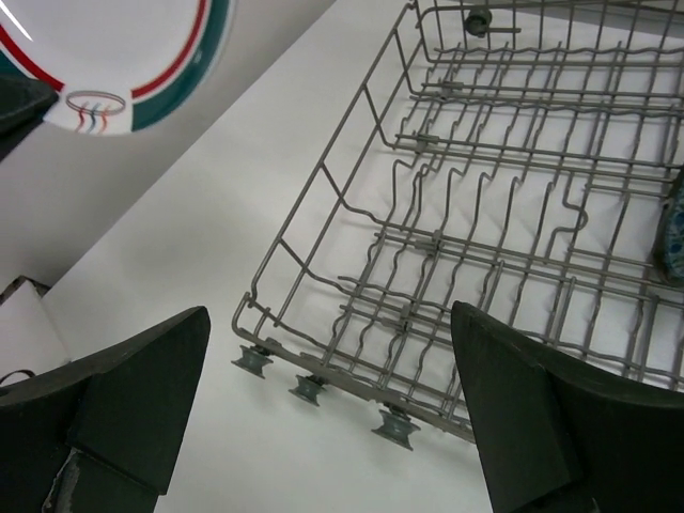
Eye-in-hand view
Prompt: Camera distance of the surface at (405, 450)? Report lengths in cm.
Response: 33.6 cm

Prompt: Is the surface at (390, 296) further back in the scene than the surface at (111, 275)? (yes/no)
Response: no

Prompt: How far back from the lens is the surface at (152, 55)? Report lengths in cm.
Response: 26.2 cm

